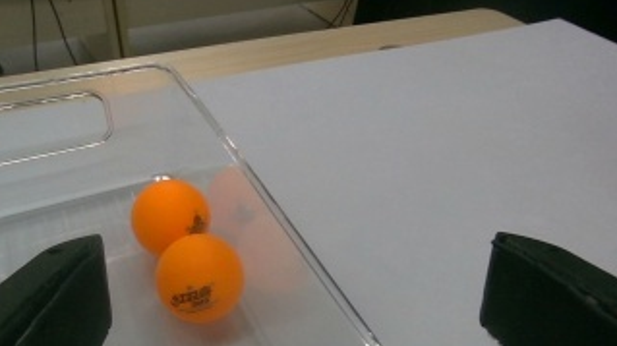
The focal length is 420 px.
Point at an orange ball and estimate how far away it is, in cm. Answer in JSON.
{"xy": [200, 277], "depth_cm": 18.0}
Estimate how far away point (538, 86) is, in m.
0.412
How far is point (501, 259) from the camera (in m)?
0.085
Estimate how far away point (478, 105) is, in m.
0.375
